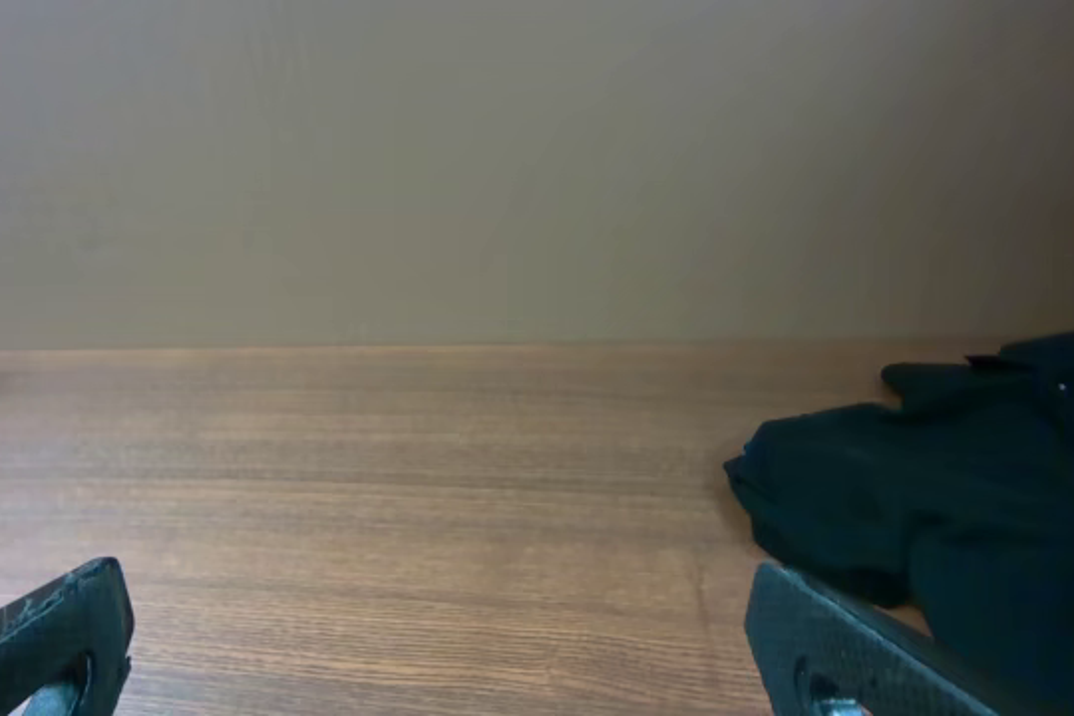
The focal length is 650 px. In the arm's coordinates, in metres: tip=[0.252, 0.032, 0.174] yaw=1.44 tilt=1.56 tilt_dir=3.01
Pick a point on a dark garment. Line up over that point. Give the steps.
Dark garment: pixel (921, 500)
Where the gripper would land: below the picture
Gap right in the picture ~ 0.237 m
Gap up in the picture ~ 0.206 m
Picture right, in the arm's axes = (cos(yaw), sin(yaw)) = (cos(1.44), sin(1.44)) = (0.130, 0.991)
Picture up, in the arm's axes = (-sin(yaw), cos(yaw)) = (-0.991, 0.130)
Move = gap right * picture right + gap up * picture up = 0.237 * (0.130, 0.991) + 0.206 * (-0.991, 0.130) = (-0.173, 0.262) m
Target = tip + move = (0.252, 0.032) + (-0.173, 0.262) = (0.079, 0.294) m
Distance to move = sqrt((-0.173)**2 + 0.262**2) = 0.314 m
Already lined up (within 0.02 m)? 0.314 >= 0.02, so no
